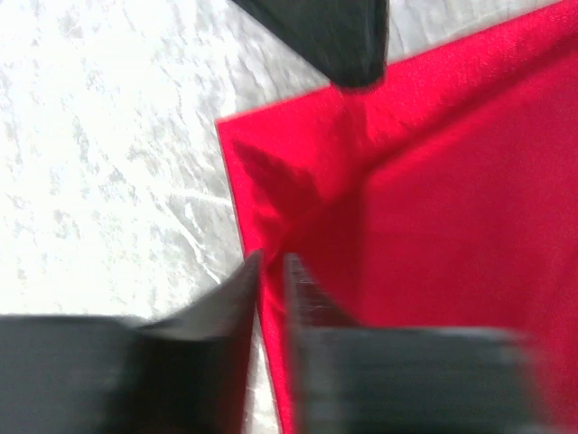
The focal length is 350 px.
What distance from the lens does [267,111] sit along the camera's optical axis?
8.04 inches

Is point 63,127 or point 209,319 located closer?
point 209,319

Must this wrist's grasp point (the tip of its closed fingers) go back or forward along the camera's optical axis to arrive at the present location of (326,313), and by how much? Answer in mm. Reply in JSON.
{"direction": "back", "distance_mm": 65}

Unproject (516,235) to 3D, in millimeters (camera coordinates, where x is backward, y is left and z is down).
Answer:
(-156, -102, 7)

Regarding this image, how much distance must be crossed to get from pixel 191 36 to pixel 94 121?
100 millimetres

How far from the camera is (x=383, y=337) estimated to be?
0.03 m

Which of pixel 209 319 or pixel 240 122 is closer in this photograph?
pixel 209 319

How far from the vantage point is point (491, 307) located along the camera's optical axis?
15.9cm

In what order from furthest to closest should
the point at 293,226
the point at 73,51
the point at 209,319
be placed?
1. the point at 73,51
2. the point at 293,226
3. the point at 209,319

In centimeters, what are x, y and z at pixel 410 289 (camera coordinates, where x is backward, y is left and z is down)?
(-17.2, -6.0, 3.4)

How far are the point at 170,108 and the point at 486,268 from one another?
20.9cm

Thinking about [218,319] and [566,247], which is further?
[566,247]

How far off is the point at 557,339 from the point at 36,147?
1.214 ft

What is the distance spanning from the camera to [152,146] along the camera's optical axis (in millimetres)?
242

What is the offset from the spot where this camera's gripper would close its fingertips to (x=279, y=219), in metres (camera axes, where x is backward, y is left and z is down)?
(-0.048, -0.001, -0.018)

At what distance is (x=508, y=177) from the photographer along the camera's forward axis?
15.7 cm

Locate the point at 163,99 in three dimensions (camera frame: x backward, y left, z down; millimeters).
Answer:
(-238, 84, -81)

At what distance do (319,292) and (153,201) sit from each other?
0.582 ft

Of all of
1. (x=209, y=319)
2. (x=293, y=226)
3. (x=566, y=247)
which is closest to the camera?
(x=209, y=319)

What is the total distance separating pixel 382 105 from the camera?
17.7cm

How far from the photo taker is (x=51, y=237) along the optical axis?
0.932 feet

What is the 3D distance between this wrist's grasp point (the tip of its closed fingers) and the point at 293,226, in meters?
0.05

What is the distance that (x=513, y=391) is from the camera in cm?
3.0

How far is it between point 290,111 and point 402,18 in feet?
0.24

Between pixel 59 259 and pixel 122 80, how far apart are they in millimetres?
150

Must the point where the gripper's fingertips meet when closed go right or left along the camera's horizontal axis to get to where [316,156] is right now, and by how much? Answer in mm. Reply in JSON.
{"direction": "right", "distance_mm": 21}

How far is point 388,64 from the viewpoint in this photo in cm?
17.7
